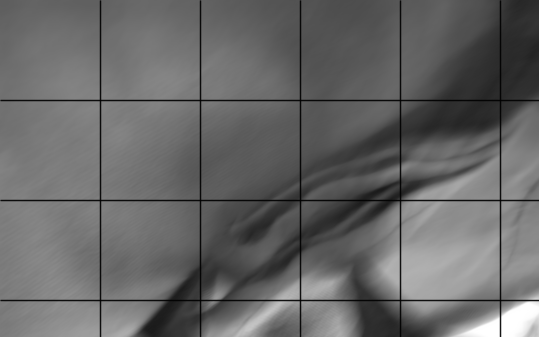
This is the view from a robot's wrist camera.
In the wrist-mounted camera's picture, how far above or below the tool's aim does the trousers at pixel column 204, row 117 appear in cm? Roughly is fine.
Jog 7 cm up.

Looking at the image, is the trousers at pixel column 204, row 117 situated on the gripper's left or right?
Left for the trousers at pixel column 204, row 117.

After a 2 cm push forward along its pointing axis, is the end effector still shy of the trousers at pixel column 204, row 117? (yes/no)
No

